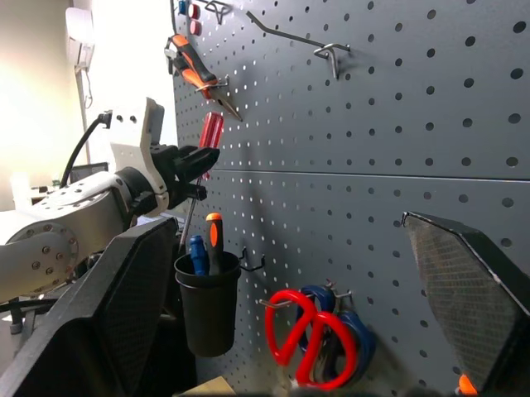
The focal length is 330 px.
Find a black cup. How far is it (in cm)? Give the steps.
Position in the image: (205, 310)
Opposite edges: (183, 307), (236, 303)
Apparent size = sqrt((236 - 183)^2 + (307 - 303)^2) = 53 px
Real size ≈ 6.8 cm
Distance from the camera = focal length * real size / apparent size = 330 * 6.8 / 53 = 42.3 cm
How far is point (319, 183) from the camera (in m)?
0.316
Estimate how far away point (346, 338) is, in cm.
27.3
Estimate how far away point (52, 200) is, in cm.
27.3
